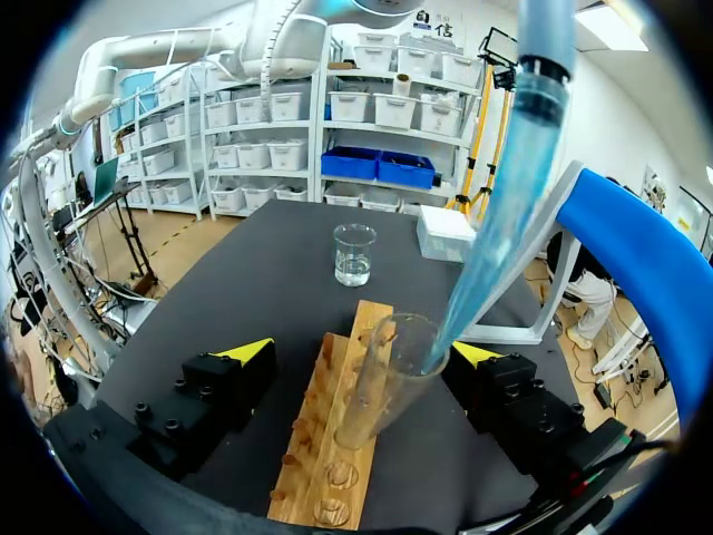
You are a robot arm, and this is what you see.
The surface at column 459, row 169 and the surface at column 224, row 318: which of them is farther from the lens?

surface at column 459, row 169

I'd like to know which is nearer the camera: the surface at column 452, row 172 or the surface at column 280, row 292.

surface at column 280, row 292

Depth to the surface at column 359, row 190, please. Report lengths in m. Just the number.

2.02

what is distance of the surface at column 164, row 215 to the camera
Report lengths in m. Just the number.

2.20

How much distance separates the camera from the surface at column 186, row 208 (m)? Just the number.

2.12

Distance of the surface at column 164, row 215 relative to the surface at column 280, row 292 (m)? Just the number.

3.11

